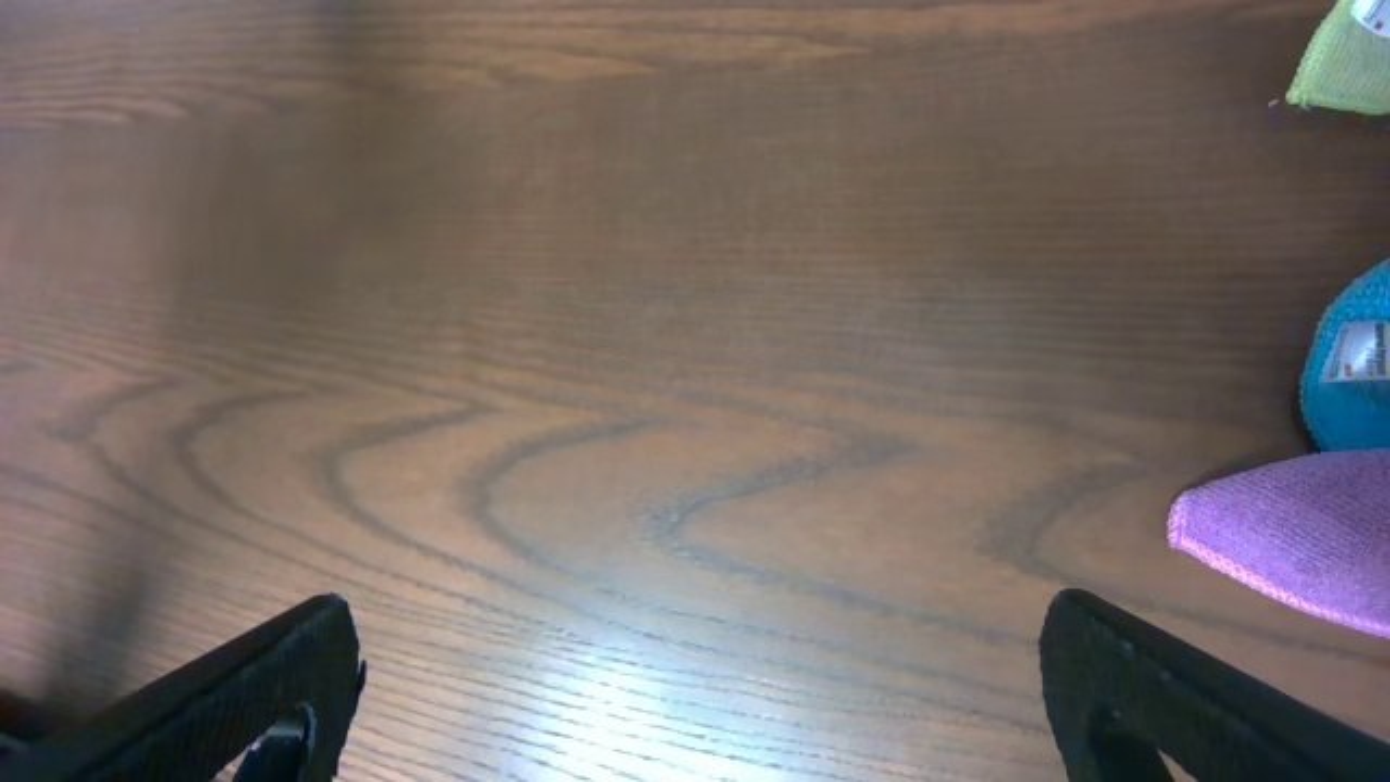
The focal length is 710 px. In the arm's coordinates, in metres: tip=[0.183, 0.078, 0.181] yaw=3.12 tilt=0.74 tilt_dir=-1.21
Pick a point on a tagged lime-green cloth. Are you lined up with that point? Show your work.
Tagged lime-green cloth: pixel (1343, 68)
Where the gripper would land, going straight down: (850, 595)
Gap right in the picture ≈ 0.177 m
Gap up in the picture ≈ 0.179 m
Picture right, in the arm's axes = (cos(yaw), sin(yaw)) = (cos(3.12), sin(3.12)) = (-1.000, 0.022)
Picture up, in the arm's axes = (-sin(yaw), cos(yaw)) = (-0.022, -1.000)
Move = gap right × picture right + gap up × picture up = 0.177 × (-1.000, 0.022) + 0.179 × (-0.022, -1.000) = (-0.181, -0.175) m
Target = tip + move = (0.183, 0.078) + (-0.181, -0.175) = (0.002, -0.097) m
Length of the move = √((-0.181)² + (-0.175)²) = 0.252 m
Lined up (within 0.02 m)? 0.252 ≥ 0.02, so no
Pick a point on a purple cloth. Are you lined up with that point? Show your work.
Purple cloth: pixel (1286, 522)
Where the gripper would land, going straight down: (850, 595)
Gap right in the picture ≈ 0.137 m
Gap up in the picture ≈ 0.025 m
Picture right, in the arm's axes = (cos(yaw), sin(yaw)) = (cos(3.12), sin(3.12)) = (-1.000, 0.022)
Picture up, in the arm's axes = (-sin(yaw), cos(yaw)) = (-0.022, -1.000)
Move = gap right × picture right + gap up × picture up = 0.137 × (-1.000, 0.022) + 0.025 × (-0.022, -1.000) = (-0.138, -0.022) m
Target = tip + move = (0.183, 0.078) + (-0.138, -0.022) = (0.045, 0.056) m
Length of the move = √((-0.138)² + (-0.022)²) = 0.140 m
Lined up (within 0.02 m)? 0.140 ≥ 0.02, so no
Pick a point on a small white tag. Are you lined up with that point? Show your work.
Small white tag: pixel (1358, 350)
Where the gripper would land, going straight down: (850, 595)
Gap right in the picture ≈ 0.168 m
Gap up in the picture ≈ 0.080 m
Picture right, in the arm's axes = (cos(yaw), sin(yaw)) = (cos(3.12), sin(3.12)) = (-1.000, 0.022)
Picture up, in the arm's axes = (-sin(yaw), cos(yaw)) = (-0.022, -1.000)
Move = gap right × picture right + gap up × picture up = 0.168 × (-1.000, 0.022) + 0.080 × (-0.022, -1.000) = (-0.170, -0.076) m
Target = tip + move = (0.183, 0.078) + (-0.170, -0.076) = (0.013, 0.002) m
Length of the move = √((-0.170)² + (-0.076)²) = 0.186 m
Lined up (within 0.02 m)? 0.186 ≥ 0.02, so no
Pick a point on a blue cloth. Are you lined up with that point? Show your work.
Blue cloth: pixel (1343, 405)
Where the gripper would land, going straight down: (850, 595)
Gap right in the picture ≈ 0.163 m
Gap up in the picture ≈ 0.063 m
Picture right, in the arm's axes = (cos(yaw), sin(yaw)) = (cos(3.12), sin(3.12)) = (-1.000, 0.022)
Picture up, in the arm's axes = (-sin(yaw), cos(yaw)) = (-0.022, -1.000)
Move = gap right × picture right + gap up × picture up = 0.163 × (-1.000, 0.022) + 0.063 × (-0.022, -1.000) = (-0.164, -0.059) m
Target = tip + move = (0.183, 0.078) + (-0.164, -0.059) = (0.019, 0.019) m
Length of the move = √((-0.164)² + (-0.059)²) = 0.174 m
Lined up (within 0.02 m)? 0.174 ≥ 0.02, so no
